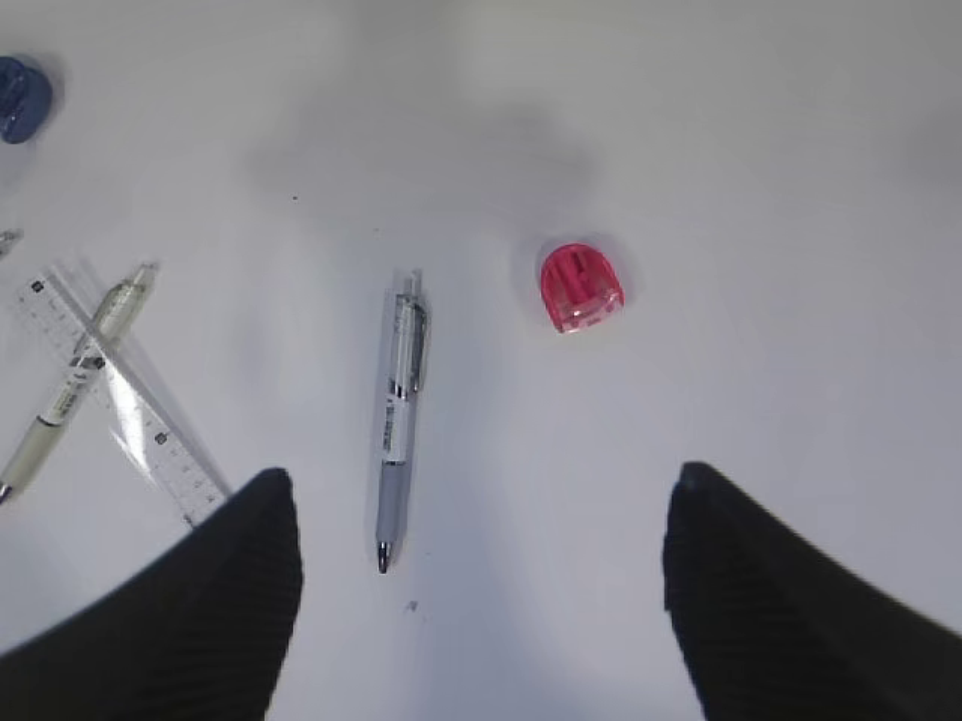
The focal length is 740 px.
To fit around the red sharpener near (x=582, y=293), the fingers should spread 3.6 centimetres.
